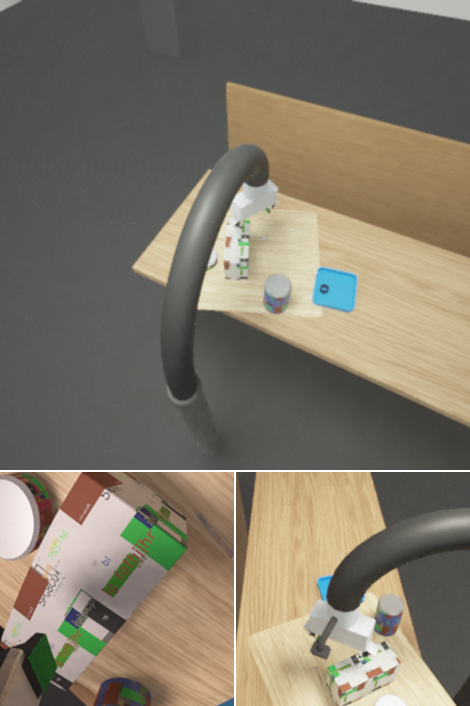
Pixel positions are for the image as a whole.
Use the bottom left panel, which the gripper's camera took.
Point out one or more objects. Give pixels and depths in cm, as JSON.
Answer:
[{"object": "hex key", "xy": [219, 538], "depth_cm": 20.8}, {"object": "can", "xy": [14, 515], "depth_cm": 21.6}, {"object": "box", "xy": [95, 568], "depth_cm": 14.7}]

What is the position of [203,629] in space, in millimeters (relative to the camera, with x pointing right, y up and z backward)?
(93, -45, -260)

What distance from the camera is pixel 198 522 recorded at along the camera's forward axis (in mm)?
211

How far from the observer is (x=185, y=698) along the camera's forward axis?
319mm

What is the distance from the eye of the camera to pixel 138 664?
30.5 cm

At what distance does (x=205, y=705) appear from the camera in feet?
1.045

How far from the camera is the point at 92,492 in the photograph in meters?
0.127

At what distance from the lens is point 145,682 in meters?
0.318

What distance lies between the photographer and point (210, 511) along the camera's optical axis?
0.669 feet

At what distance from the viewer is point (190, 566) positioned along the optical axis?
232 millimetres
